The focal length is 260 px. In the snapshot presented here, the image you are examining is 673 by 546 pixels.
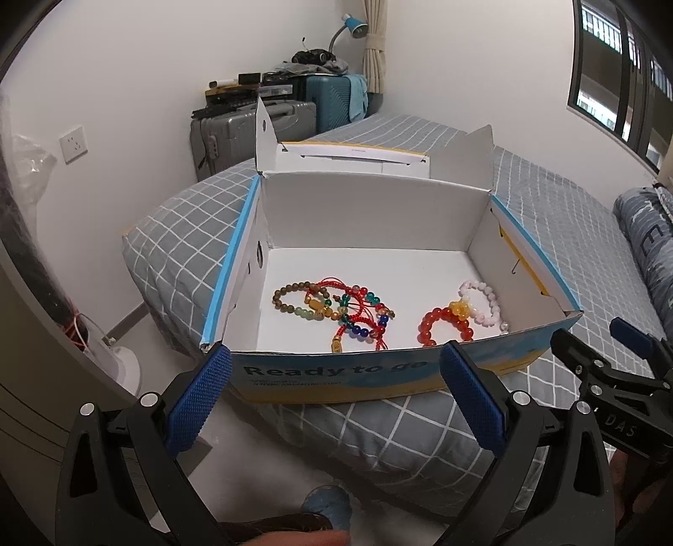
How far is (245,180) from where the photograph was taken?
51.5cm

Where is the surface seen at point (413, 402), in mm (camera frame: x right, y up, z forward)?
(79, -128, 229)

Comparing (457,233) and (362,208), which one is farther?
(457,233)

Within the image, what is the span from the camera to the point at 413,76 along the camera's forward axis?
99.2 centimetres

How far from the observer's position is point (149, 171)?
0.670 metres

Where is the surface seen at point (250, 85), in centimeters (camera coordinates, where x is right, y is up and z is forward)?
(-31.3, 70.6, 72.8)

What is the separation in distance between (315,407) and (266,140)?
37.1 cm

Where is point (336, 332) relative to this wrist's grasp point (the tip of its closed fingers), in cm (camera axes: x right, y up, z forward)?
(0.2, -2.7, 15.0)

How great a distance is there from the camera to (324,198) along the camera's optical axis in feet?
1.057

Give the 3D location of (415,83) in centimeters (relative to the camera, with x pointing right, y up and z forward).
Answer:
(41.6, 98.9, 101.3)

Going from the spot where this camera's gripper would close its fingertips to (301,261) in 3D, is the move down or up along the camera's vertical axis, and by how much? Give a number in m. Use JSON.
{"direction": "up", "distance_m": 0.054}

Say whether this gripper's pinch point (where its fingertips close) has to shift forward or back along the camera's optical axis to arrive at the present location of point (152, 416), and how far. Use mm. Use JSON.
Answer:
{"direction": "back", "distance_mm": 75}

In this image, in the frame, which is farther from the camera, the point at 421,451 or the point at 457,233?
the point at 457,233

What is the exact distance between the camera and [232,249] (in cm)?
19.1

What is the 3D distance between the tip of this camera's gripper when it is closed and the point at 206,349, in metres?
0.076

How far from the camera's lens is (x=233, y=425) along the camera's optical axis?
0.664 metres

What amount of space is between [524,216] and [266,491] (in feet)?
3.566

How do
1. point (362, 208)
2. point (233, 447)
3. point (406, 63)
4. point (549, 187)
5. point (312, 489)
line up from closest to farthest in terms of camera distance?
1. point (362, 208)
2. point (312, 489)
3. point (233, 447)
4. point (549, 187)
5. point (406, 63)

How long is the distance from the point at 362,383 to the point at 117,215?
3.056 feet

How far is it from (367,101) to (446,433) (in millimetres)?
1367

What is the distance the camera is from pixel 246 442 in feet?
2.072

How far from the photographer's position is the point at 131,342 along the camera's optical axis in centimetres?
78.6

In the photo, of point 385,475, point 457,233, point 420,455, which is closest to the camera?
point 420,455

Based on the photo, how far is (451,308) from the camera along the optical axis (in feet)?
0.972

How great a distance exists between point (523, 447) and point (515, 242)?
0.314 m

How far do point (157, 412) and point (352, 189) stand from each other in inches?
12.19
